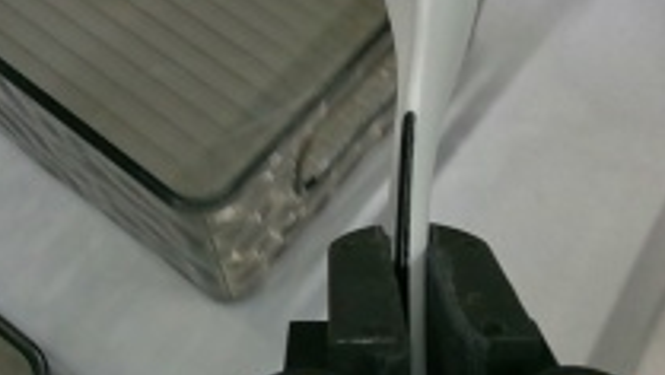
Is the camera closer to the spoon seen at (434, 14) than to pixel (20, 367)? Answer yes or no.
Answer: Yes.
